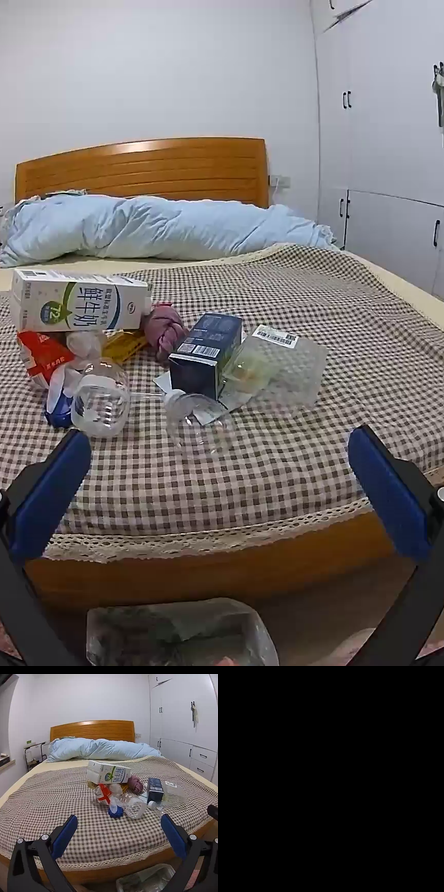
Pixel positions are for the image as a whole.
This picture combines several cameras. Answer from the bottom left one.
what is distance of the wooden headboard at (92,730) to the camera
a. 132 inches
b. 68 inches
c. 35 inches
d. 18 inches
b
